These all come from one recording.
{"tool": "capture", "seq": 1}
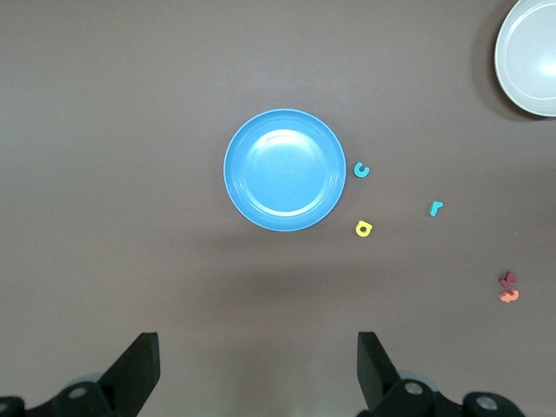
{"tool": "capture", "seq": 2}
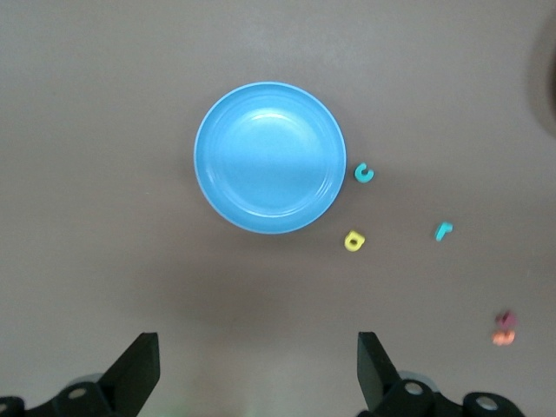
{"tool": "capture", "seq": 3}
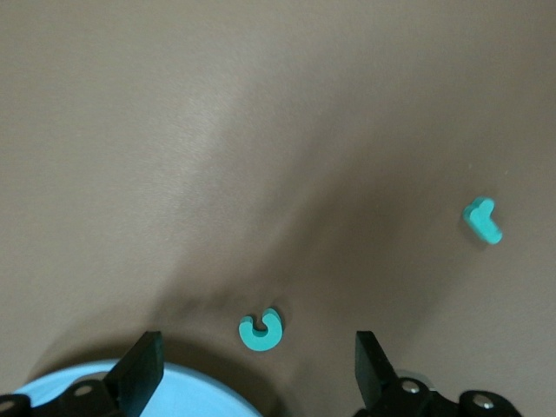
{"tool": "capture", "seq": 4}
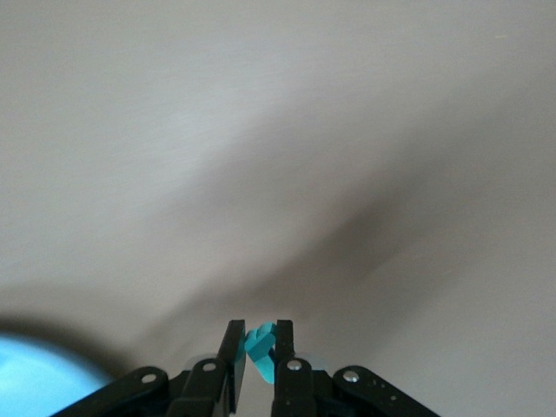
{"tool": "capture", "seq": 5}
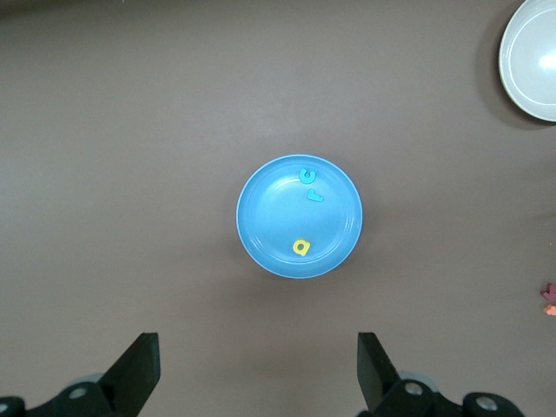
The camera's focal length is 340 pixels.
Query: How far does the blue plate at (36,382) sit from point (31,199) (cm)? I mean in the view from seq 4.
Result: 10.9 centimetres
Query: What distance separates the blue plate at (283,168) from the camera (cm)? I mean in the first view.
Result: 56.5 centimetres
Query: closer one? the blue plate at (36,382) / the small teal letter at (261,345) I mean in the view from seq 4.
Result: The small teal letter
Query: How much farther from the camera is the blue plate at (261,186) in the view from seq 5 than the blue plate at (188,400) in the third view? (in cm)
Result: 34.0 centimetres
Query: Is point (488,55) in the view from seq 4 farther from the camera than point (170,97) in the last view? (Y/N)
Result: N
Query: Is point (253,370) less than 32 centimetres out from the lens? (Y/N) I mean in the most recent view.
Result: N
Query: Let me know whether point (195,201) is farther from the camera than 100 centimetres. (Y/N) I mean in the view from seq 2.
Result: N
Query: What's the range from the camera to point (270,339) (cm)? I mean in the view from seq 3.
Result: 19.7 centimetres
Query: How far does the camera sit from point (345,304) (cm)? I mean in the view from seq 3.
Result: 20.2 centimetres
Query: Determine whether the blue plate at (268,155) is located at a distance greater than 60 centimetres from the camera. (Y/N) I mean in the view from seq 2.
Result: N
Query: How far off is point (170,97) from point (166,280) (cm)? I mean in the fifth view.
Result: 30.1 centimetres
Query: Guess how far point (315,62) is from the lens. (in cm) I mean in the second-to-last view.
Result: 17.8 centimetres
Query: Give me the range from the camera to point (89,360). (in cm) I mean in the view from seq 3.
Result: 19.8 centimetres
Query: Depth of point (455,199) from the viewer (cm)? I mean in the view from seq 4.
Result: 19.6 centimetres
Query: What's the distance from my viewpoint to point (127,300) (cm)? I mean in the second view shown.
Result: 54.6 centimetres
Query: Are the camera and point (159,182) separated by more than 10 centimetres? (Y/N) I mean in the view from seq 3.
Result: Y
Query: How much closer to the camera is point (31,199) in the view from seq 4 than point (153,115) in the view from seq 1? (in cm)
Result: 37.4 centimetres
